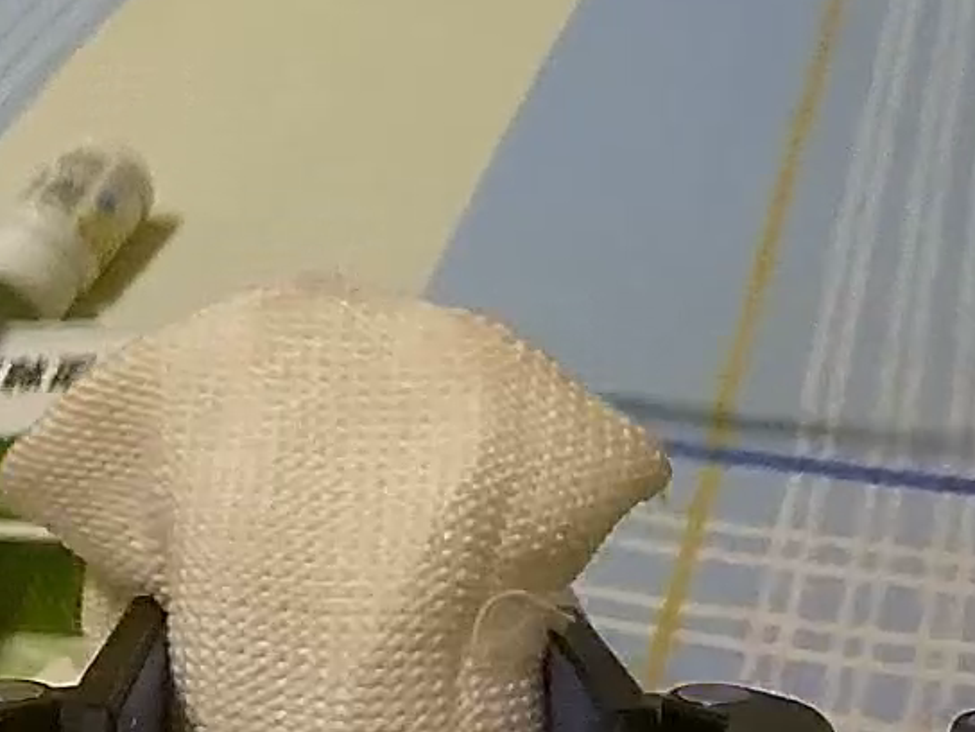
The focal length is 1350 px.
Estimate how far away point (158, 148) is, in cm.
35.6
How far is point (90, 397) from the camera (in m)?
0.142
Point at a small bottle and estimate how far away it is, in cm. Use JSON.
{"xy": [85, 201], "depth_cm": 30.8}
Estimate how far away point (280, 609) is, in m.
0.123
